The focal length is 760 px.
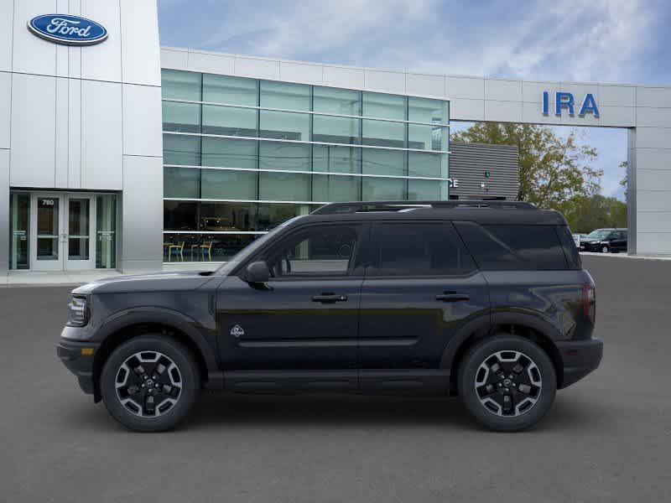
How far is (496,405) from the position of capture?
5969mm

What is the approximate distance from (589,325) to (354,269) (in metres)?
1.93

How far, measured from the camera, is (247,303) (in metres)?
5.96

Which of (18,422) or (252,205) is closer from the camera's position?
(18,422)

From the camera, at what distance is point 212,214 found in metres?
30.0

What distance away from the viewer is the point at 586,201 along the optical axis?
75.3 meters

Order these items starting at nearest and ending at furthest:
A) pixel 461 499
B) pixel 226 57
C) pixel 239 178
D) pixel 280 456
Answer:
pixel 461 499
pixel 280 456
pixel 239 178
pixel 226 57

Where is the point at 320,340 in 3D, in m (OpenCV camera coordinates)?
(-0.11, 0.70, 5.95)

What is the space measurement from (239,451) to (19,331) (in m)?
7.49

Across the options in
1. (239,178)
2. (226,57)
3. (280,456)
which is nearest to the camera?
(280,456)

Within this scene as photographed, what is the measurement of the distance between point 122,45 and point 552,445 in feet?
77.3

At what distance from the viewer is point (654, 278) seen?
2514 cm

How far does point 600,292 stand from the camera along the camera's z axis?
19.4 meters

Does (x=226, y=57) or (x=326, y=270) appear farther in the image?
(x=226, y=57)

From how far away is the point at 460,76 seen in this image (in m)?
42.2

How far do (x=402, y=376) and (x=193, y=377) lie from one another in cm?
162

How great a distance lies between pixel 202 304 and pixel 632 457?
3325 mm

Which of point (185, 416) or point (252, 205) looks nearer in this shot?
point (185, 416)

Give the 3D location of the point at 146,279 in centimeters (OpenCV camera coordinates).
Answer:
(-152, 23, 616)

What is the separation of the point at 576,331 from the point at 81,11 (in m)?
23.6

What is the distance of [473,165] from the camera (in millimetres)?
45688

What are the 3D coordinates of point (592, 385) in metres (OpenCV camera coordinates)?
(2.64, 1.37, 7.84)

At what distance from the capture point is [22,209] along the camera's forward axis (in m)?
25.6
